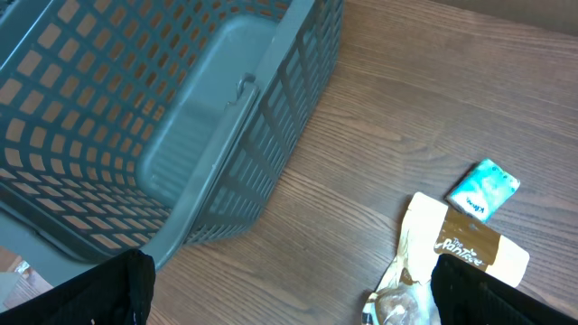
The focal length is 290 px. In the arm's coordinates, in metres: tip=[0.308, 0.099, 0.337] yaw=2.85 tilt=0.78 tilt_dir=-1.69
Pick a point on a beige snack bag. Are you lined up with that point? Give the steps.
Beige snack bag: pixel (440, 231)
Spot straight below the gripper: (328, 259)
Error right in the picture ≈ 0.140 m
Error up in the picture ≈ 0.034 m
Picture right, in the arm's axes = (cos(yaw), sin(yaw)) = (cos(2.85), sin(2.85)) = (-0.958, 0.287)
Picture up, in the arm's axes = (-sin(yaw), cos(yaw)) = (-0.287, -0.958)
Move = error right × picture right + error up × picture up = 0.140 × (-0.958, 0.287) + 0.034 × (-0.287, -0.958) = (-0.144, 0.008) m
New position = tip + move = (0.308, 0.099) + (-0.144, 0.008) = (0.164, 0.107) m
Distance to move = √((-0.144)² + 0.008²) = 0.144 m
Lined up (within 0.02 m)? 0.144 ≥ 0.02, so no
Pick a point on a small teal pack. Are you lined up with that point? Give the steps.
Small teal pack: pixel (489, 185)
Spot straight below the gripper: (328, 259)
Error right in the picture ≈ 0.211 m
Error up in the picture ≈ 0.093 m
Picture right, in the arm's axes = (cos(yaw), sin(yaw)) = (cos(2.85), sin(2.85)) = (-0.958, 0.287)
Picture up, in the arm's axes = (-sin(yaw), cos(yaw)) = (-0.287, -0.958)
Move = error right × picture right + error up × picture up = 0.211 × (-0.958, 0.287) + 0.093 × (-0.287, -0.958) = (-0.229, -0.029) m
New position = tip + move = (0.308, 0.099) + (-0.229, -0.029) = (0.079, 0.070) m
Distance to move = √((-0.229)² + (-0.029)²) = 0.231 m
Lined up (within 0.02 m)? 0.231 ≥ 0.02, so no
